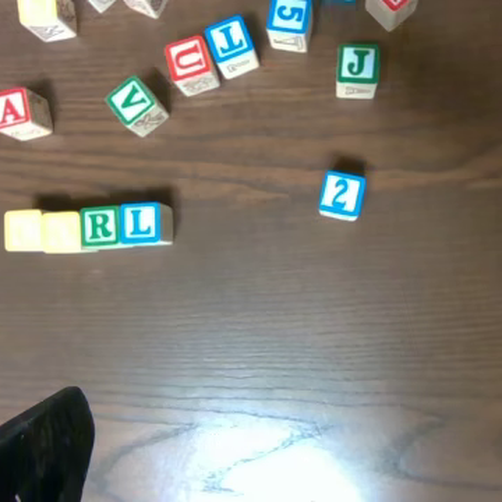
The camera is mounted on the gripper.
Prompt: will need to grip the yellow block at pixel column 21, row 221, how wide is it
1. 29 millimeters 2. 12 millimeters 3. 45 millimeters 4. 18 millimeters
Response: 1

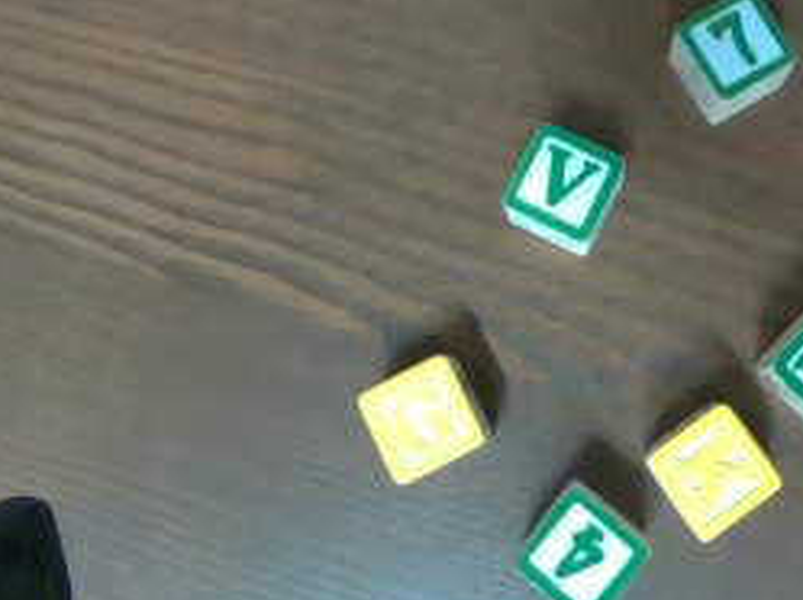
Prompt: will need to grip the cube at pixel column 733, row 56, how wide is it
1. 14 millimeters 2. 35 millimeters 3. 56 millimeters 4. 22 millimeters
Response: 2

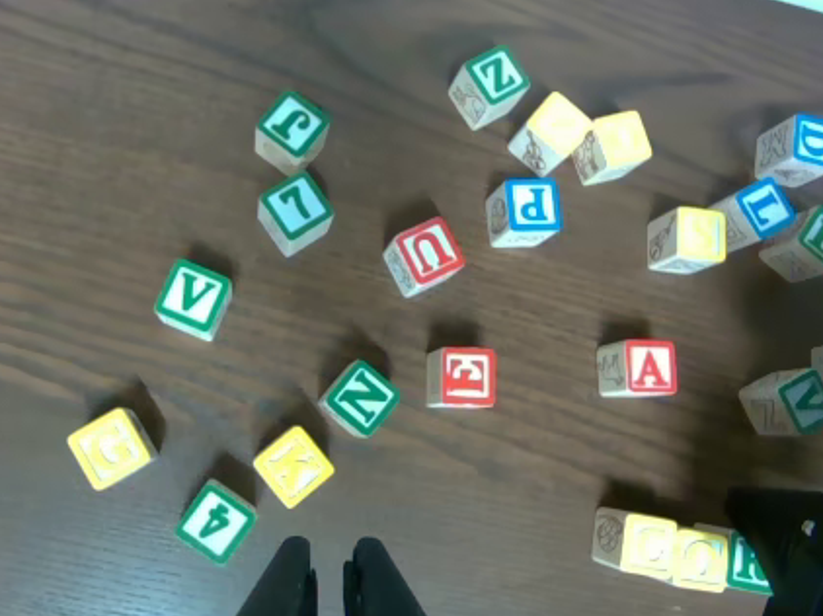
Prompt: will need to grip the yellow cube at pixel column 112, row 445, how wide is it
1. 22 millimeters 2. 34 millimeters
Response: 2

